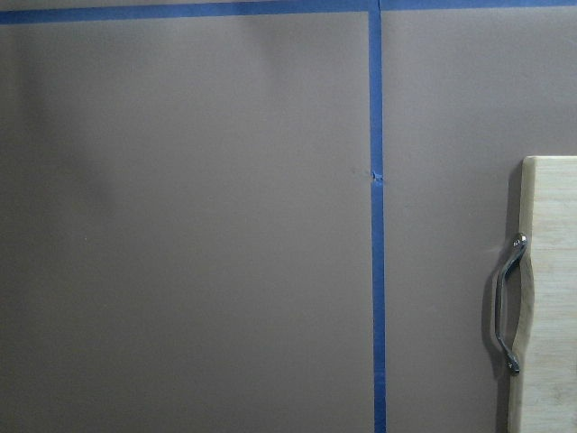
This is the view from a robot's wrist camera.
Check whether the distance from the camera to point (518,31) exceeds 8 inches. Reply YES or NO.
YES

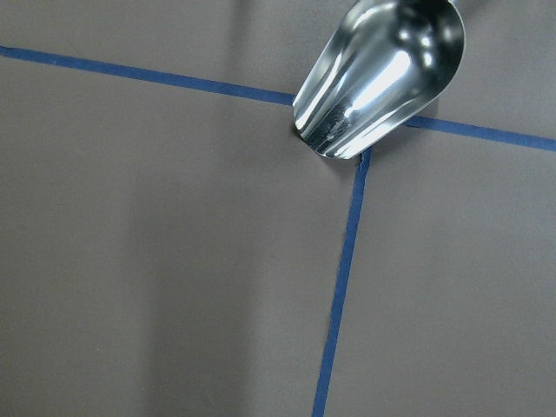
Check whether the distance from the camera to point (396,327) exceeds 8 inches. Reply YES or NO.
YES

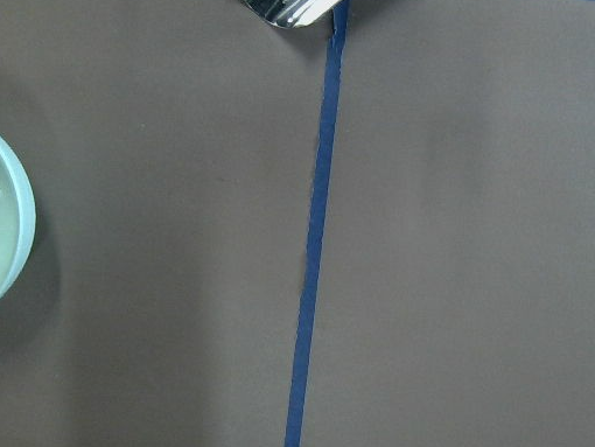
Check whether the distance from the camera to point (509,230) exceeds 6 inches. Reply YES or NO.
YES

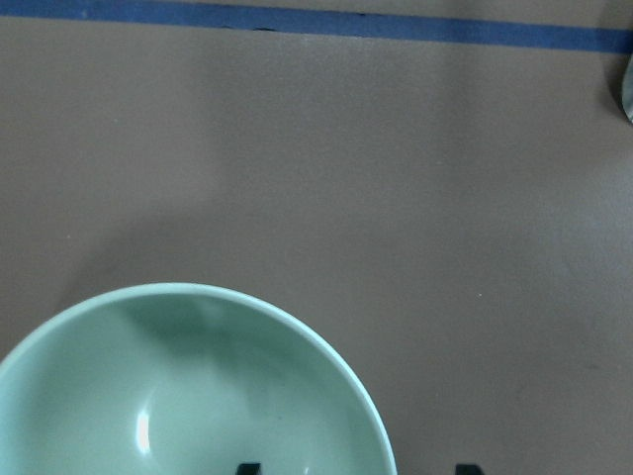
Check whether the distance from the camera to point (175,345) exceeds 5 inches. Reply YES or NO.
YES

